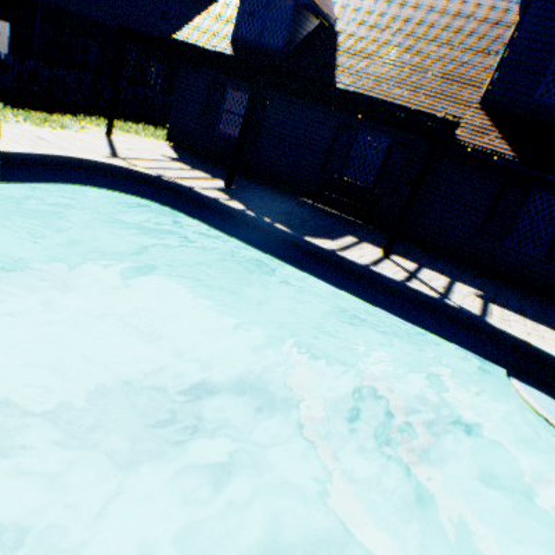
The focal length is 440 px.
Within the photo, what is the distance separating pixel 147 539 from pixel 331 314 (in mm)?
6114

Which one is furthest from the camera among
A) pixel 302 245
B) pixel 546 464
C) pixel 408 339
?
pixel 302 245

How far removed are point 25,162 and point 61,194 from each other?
4.02ft

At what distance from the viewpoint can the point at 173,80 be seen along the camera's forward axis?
1070 inches

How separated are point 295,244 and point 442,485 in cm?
552

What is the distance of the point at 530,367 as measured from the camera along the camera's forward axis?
843cm

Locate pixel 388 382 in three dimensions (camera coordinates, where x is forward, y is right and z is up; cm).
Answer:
(908, 220, -215)

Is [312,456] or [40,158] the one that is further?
[40,158]

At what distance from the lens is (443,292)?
9.75 m

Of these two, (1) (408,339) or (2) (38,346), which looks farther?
(1) (408,339)

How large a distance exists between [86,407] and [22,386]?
41.1 inches

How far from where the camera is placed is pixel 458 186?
1311cm

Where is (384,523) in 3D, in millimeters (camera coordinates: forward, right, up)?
(6245, 1484, -3500)

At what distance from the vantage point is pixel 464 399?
8358 mm

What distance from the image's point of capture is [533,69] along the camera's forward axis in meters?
12.0

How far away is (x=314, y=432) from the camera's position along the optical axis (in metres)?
7.60

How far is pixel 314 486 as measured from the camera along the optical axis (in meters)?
6.45

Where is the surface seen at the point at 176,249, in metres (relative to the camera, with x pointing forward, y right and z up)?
(11.55, -2.71, 0.71)

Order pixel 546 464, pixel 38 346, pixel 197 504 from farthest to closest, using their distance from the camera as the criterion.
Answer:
pixel 38 346 > pixel 546 464 > pixel 197 504

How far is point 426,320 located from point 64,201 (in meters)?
8.78

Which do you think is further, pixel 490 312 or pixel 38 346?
pixel 490 312

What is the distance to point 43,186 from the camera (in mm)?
9972

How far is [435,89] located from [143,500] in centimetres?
1311
